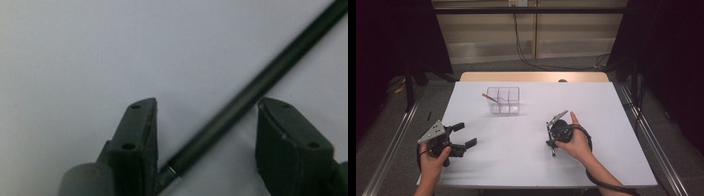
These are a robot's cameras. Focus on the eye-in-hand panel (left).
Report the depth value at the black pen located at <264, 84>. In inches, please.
4.4

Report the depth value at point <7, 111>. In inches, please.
4.5

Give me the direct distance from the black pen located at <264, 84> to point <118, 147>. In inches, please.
2.5

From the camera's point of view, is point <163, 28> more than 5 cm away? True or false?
true

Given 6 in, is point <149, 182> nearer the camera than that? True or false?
true

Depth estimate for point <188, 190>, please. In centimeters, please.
10.6

